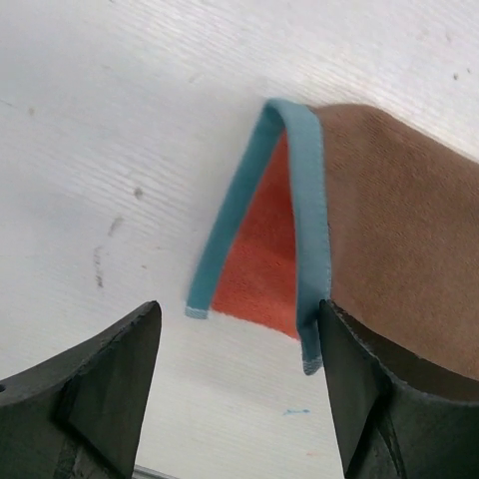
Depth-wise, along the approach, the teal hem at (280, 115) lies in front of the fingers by 8.6 centimetres.
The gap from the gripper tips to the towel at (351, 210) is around 8.5 centimetres.
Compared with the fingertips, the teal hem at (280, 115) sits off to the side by 1.8 centimetres to the right.
